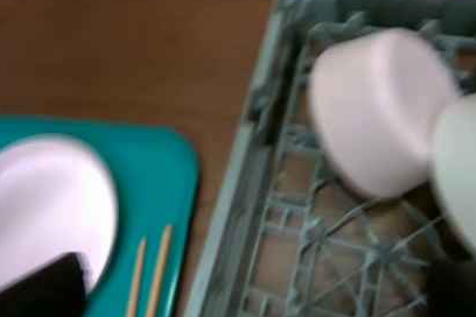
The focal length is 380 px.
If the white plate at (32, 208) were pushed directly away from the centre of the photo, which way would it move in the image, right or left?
left
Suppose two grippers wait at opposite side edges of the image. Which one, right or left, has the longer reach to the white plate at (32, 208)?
right
